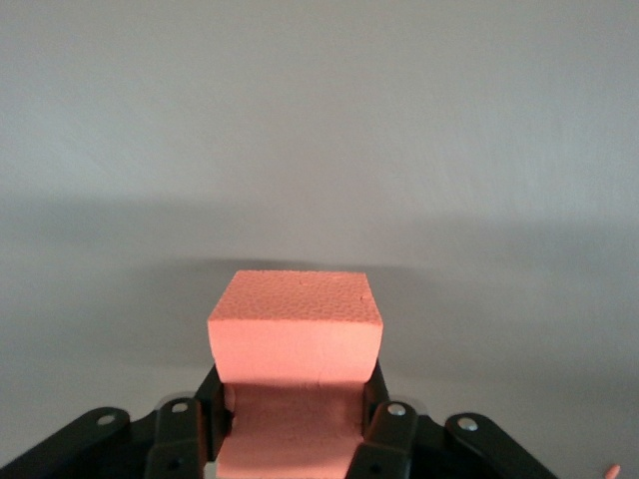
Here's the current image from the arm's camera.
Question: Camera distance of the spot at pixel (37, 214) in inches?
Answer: 9.7 inches

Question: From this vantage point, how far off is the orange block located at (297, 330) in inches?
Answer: 5.1 inches

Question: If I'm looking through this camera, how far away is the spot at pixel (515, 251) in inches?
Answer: 9.8 inches

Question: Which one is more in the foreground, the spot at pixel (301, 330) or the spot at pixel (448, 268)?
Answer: the spot at pixel (301, 330)

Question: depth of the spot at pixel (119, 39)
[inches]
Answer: 9.1 inches

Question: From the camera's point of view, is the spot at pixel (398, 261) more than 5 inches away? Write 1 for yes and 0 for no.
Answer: 1

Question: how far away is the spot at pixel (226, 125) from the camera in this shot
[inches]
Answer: 9.4 inches

